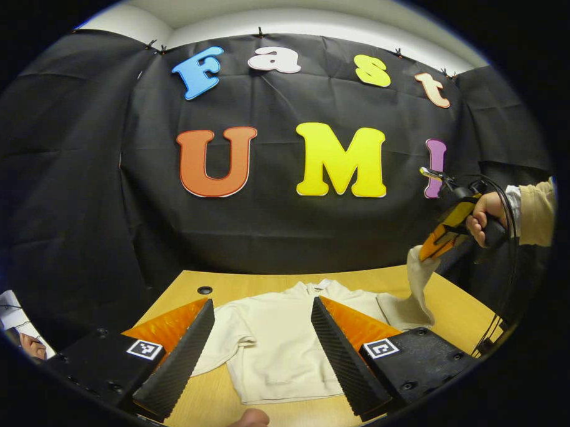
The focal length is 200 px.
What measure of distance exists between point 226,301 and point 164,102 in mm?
938

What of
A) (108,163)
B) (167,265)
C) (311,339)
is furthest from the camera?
(167,265)

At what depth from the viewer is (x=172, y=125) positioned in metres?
0.653

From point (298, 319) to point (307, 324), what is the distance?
0.032 meters

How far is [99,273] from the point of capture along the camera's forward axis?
1.678 feet

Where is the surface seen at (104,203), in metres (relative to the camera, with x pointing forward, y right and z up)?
(0.556, -0.713, 0.053)

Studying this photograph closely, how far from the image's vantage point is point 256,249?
73.4 cm

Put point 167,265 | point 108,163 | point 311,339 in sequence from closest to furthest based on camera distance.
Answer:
point 311,339
point 108,163
point 167,265

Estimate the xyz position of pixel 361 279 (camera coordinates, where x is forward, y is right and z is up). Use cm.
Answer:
(69.4, 30.1, -28.6)

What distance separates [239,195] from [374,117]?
64.7 centimetres

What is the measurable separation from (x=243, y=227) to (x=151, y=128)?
0.620 metres

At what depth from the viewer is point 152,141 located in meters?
0.637

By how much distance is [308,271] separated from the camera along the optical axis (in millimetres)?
758

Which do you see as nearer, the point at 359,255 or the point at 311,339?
the point at 311,339

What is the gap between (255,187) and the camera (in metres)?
0.695

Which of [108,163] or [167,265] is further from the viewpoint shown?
[167,265]

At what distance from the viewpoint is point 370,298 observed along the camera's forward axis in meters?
0.554

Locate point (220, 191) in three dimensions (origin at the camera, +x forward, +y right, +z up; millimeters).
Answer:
(692, -230, 90)

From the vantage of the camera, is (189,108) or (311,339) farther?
(189,108)

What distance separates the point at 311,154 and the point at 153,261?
83.4 centimetres

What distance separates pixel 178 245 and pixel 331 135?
77.2cm

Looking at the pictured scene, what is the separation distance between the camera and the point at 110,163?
1.843ft

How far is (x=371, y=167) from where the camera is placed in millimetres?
681
